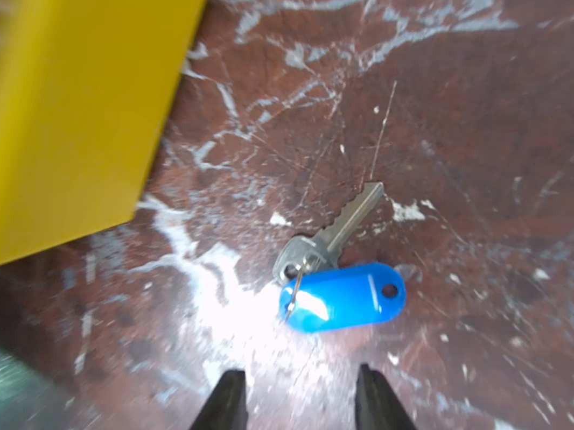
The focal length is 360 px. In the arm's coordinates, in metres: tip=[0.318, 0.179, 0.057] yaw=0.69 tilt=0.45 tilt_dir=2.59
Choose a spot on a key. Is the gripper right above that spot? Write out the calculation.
Key: at (309, 255)
Where the gripper would land: (318, 319)
Offset right in the image: about -0.005 m
Offset up in the image: about 0.020 m
Image right, in the arm's axes = (cos(yaw), sin(yaw)) = (cos(0.69), sin(0.69)) = (0.771, 0.637)
Image up, in the arm's axes = (-sin(yaw), cos(yaw)) = (-0.637, 0.771)
Move = offset right * image right + offset up * image up = -0.005 * (0.771, 0.637) + 0.020 * (-0.637, 0.771) = (-0.017, 0.012) m
New position = tip + move = (0.318, 0.179) + (-0.017, 0.012) = (0.301, 0.191) m
Distance to move = sqrt((-0.017)^2 + 0.012^2) = 0.021 m
Lined up (within 0.02 m)? 0.021 >= 0.02, so no
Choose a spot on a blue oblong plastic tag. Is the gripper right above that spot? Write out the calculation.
Blue oblong plastic tag: at (345, 298)
Where the gripper would land: (318, 319)
Offset right in the image: about 0.010 m
Offset up in the image: about 0.007 m
Image right, in the arm's axes = (cos(yaw), sin(yaw)) = (cos(0.69), sin(0.69)) = (0.771, 0.637)
Image up, in the arm's axes = (-sin(yaw), cos(yaw)) = (-0.637, 0.771)
Move = offset right * image right + offset up * image up = 0.010 * (0.771, 0.637) + 0.007 * (-0.637, 0.771) = (0.003, 0.012) m
New position = tip + move = (0.318, 0.179) + (0.003, 0.012) = (0.321, 0.191) m
Distance to move = sqrt(0.003^2 + 0.012^2) = 0.012 m
Lined up (within 0.02 m)? 0.012 < 0.02, so yes
